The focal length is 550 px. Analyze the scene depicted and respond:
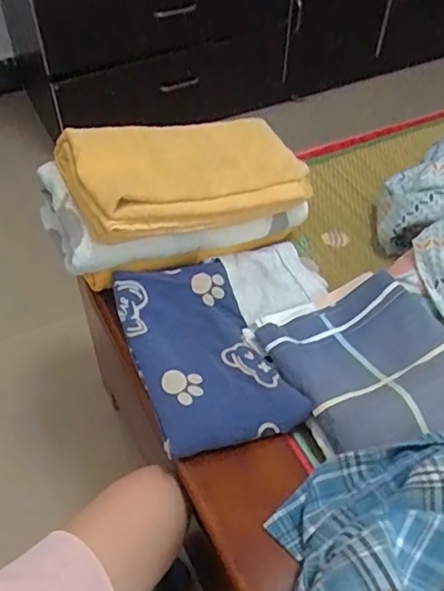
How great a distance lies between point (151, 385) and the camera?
23.47 inches

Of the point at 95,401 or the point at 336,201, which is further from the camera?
the point at 95,401

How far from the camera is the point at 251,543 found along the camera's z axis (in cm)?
52.6

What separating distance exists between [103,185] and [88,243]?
2.70 inches

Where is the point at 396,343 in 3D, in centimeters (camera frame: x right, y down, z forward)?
(19.9, 5.6, 63.5)

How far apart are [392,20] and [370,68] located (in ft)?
0.561

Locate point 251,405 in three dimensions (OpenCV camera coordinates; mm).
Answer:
(31, 116, 572)

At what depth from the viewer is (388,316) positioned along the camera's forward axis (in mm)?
662

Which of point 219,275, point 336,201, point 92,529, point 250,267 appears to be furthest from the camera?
point 336,201

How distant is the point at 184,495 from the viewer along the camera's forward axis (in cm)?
55.7

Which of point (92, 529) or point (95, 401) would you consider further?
point (95, 401)

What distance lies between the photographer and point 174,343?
638mm

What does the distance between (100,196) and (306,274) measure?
1.011 feet

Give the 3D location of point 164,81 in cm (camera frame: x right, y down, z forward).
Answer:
(-18.3, -66.9, 175.6)

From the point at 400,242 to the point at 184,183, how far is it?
0.330 meters

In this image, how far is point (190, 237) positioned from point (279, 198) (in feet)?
0.428

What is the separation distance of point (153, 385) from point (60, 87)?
1.331 meters

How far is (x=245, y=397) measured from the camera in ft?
1.903

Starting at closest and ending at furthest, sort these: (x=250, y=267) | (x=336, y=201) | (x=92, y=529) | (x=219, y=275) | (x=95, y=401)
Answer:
(x=92, y=529), (x=219, y=275), (x=250, y=267), (x=336, y=201), (x=95, y=401)

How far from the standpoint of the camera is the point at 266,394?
58.6 centimetres

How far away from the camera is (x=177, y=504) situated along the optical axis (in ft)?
1.809

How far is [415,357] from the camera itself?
62.0cm
